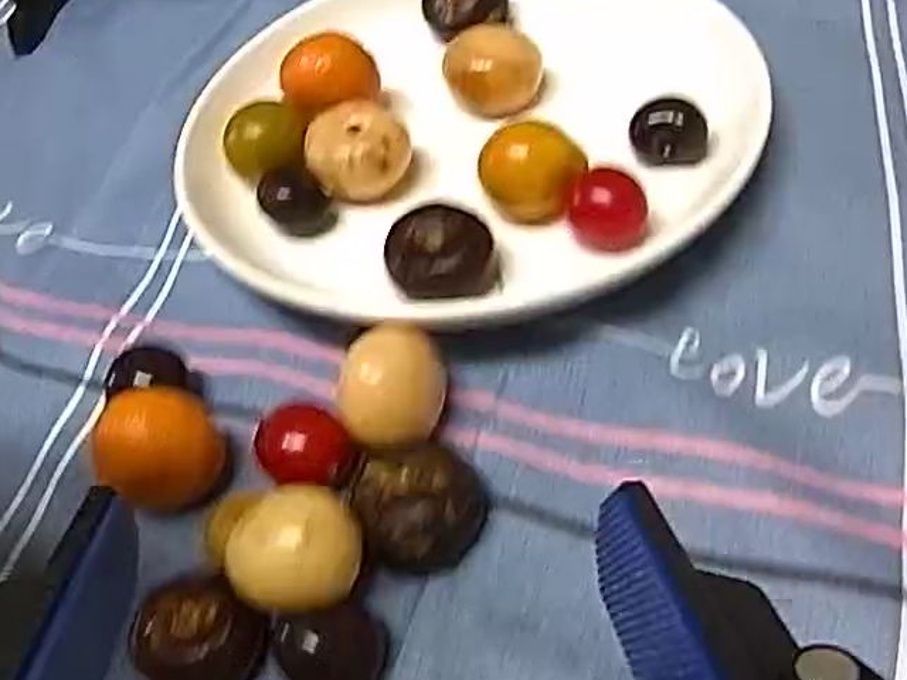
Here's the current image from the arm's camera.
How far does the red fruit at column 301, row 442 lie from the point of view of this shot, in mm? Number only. 272
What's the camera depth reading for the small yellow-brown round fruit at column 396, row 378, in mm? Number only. 272
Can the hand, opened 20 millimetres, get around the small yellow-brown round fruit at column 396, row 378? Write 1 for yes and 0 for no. 0
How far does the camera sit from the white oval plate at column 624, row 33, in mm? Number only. 393
